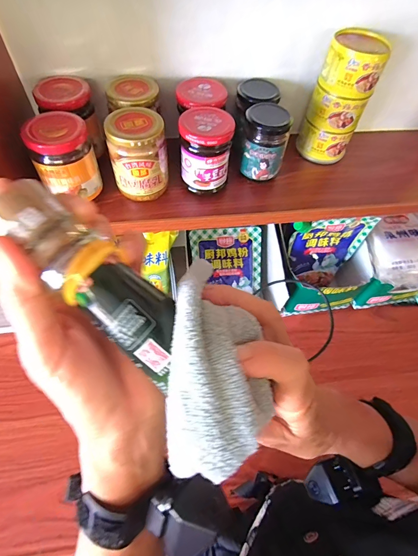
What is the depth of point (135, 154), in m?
0.344
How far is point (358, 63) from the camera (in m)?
0.361
